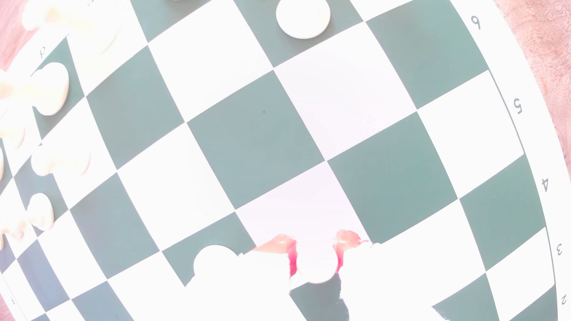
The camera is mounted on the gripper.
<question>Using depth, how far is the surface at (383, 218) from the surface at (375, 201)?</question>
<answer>7 millimetres</answer>
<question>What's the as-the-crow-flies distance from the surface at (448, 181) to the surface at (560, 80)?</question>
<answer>80 millimetres</answer>
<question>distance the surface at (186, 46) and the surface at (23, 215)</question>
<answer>112 millimetres</answer>
